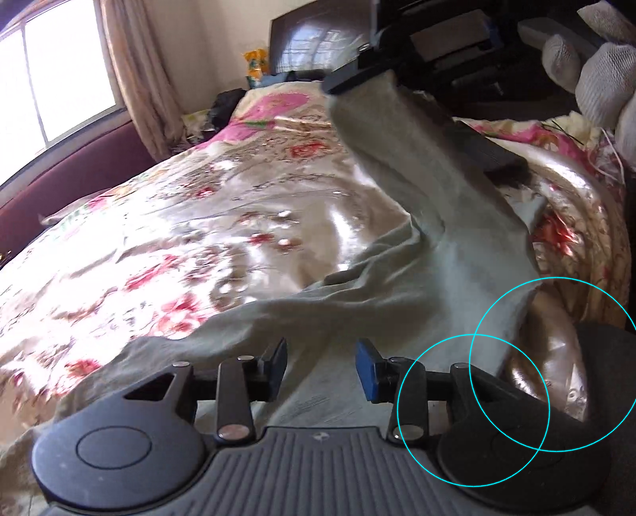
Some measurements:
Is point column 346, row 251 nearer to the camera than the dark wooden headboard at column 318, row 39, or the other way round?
point column 346, row 251

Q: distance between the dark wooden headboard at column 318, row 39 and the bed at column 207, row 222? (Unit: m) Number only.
1.130

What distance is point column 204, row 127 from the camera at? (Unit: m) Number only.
1.674

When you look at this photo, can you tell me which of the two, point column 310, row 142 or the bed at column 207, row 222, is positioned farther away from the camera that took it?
point column 310, row 142

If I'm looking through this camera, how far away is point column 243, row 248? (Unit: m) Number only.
0.366

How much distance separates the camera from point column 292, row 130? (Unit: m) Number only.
0.793

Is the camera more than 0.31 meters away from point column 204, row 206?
yes

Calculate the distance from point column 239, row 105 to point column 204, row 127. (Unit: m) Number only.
0.546

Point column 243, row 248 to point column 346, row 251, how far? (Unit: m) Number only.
0.133

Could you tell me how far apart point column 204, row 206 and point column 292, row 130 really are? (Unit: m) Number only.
0.418

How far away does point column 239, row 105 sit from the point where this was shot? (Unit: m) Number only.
1.281

